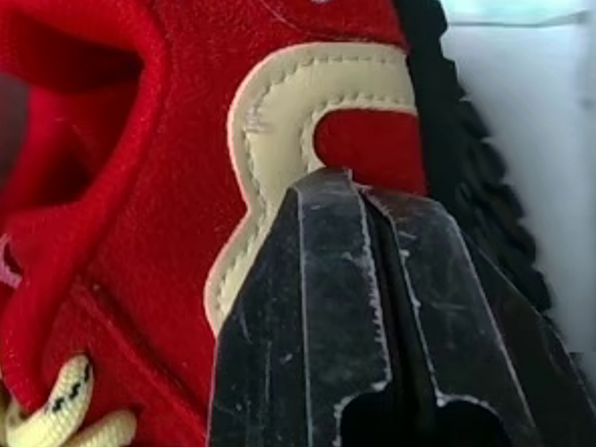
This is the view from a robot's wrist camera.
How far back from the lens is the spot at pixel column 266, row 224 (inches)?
About 4.2 in
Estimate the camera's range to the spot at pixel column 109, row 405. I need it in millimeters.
About 110 mm
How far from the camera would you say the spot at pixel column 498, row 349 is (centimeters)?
About 6.7 cm
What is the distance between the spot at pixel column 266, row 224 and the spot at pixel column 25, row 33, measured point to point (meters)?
About 0.049 m
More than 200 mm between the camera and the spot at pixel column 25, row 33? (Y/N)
N
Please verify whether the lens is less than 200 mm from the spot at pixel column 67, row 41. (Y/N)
Y
